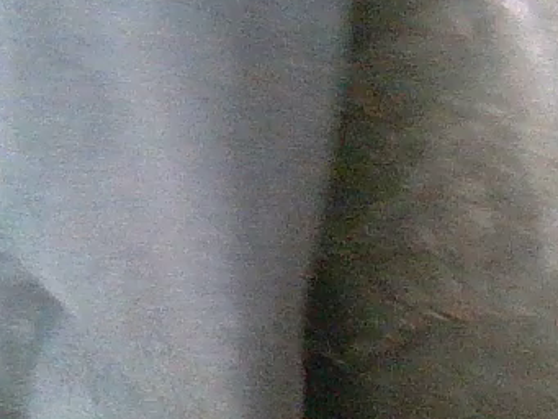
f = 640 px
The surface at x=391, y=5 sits 0.100 meters from the camera.
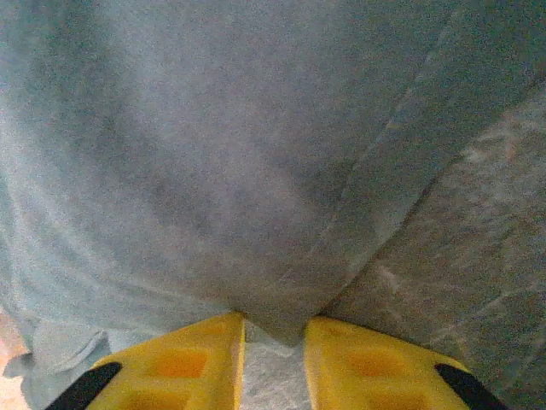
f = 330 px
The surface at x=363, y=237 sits 0.069 meters from the camera.
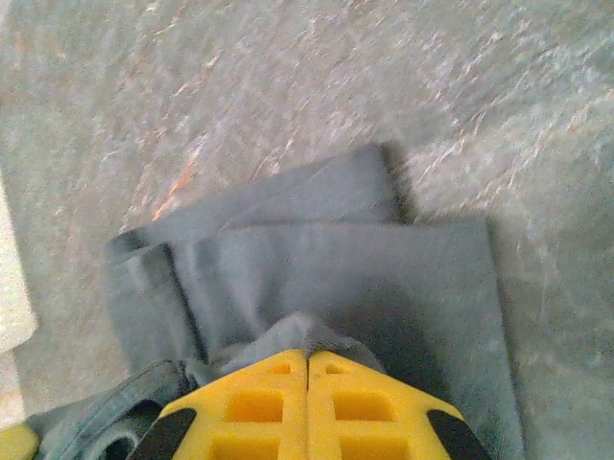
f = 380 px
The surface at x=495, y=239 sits 0.118 meters from the camera.
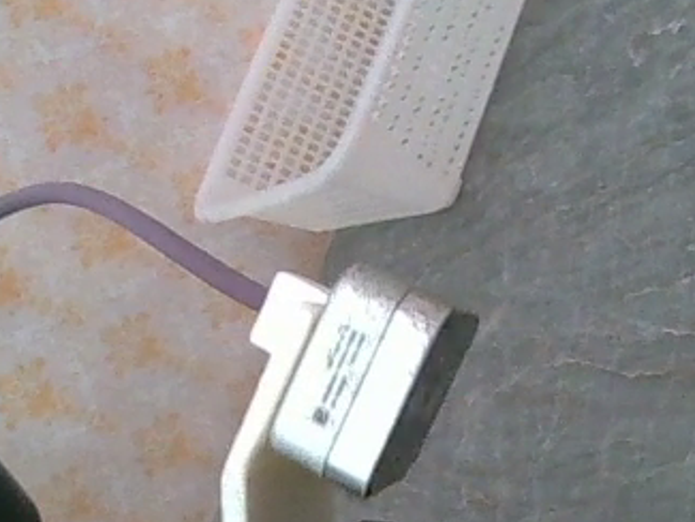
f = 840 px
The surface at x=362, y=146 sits 0.500 meters from the camera.
